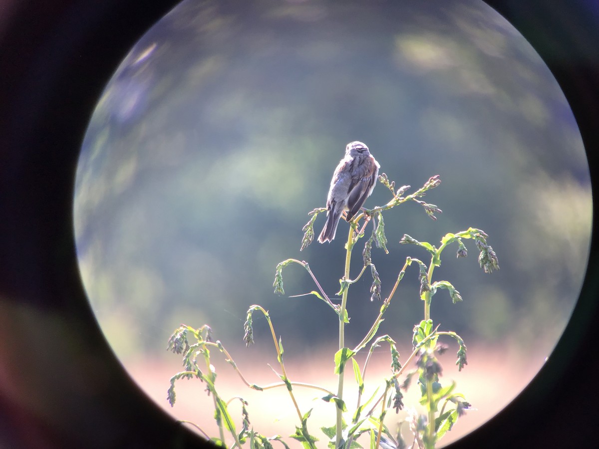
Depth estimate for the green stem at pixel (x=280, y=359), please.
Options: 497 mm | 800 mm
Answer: 800 mm
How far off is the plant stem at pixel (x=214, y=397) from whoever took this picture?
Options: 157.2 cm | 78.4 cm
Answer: 78.4 cm
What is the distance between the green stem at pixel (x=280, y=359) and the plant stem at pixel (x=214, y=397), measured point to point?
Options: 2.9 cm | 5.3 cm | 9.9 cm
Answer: 9.9 cm
